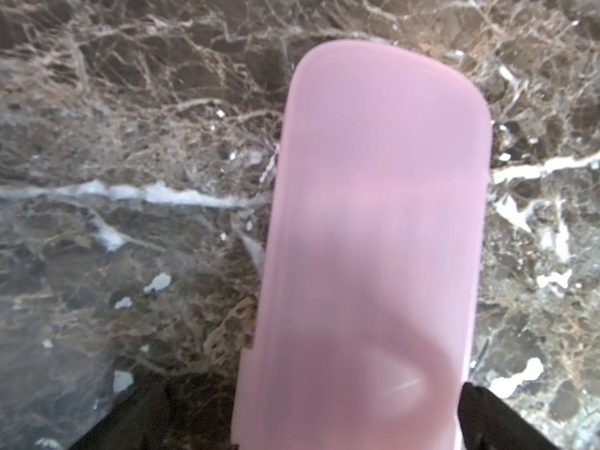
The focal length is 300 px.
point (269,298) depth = 10.4 centimeters.
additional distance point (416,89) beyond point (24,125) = 2.1 centimeters.
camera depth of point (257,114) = 10.8 centimeters.
